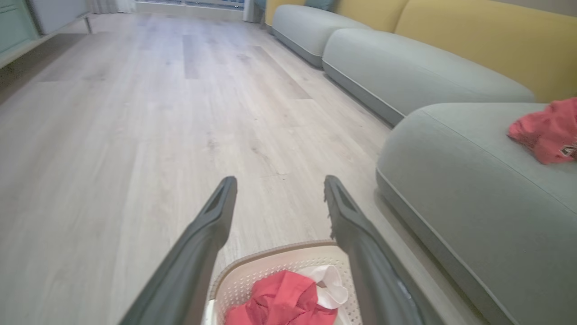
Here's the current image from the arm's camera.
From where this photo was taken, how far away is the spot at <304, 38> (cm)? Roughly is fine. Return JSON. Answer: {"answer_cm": 197}
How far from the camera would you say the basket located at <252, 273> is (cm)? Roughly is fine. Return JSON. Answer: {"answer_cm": 43}
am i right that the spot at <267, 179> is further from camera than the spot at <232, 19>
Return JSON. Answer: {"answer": false}
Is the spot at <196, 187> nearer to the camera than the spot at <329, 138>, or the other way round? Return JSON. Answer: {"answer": "spot at <196, 187>"}
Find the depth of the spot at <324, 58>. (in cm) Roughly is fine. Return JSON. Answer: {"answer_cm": 176}
